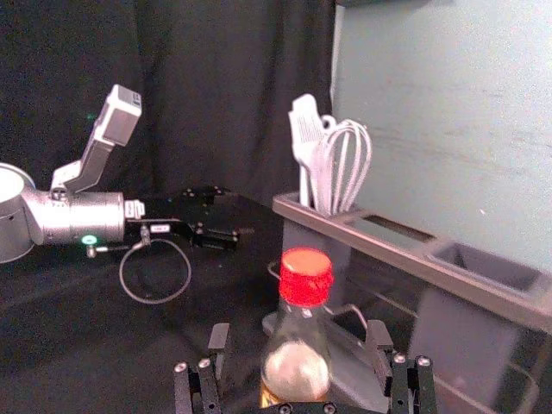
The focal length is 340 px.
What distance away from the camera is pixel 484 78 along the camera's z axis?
65.6 cm

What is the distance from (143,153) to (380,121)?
0.57 meters

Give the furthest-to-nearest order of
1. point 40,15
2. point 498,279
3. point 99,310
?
point 40,15 > point 99,310 > point 498,279

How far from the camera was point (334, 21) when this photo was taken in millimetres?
853

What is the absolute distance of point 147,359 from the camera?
0.34 m

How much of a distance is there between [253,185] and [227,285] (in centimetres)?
50.7

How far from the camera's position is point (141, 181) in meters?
0.80

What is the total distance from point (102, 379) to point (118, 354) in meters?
0.03

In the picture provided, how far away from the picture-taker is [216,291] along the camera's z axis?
45.6 cm

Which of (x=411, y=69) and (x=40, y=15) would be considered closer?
(x=40, y=15)

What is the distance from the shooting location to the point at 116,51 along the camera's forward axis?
0.68 m

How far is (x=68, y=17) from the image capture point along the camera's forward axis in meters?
0.62

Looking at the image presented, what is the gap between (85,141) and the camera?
27.70 inches

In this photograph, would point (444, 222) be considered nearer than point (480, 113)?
No

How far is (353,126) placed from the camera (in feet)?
0.97

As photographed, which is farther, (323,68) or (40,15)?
(323,68)

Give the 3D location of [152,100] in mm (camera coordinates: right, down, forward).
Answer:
(-279, -243, 764)

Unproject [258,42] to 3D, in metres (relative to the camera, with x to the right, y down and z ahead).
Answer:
(-0.042, -0.399, 0.817)

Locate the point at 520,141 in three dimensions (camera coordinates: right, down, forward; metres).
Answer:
(0.460, -0.126, 0.632)

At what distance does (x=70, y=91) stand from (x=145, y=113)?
0.15 meters

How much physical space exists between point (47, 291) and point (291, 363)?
390 mm

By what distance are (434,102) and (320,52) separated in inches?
12.33

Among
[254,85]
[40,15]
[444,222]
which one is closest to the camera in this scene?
[40,15]
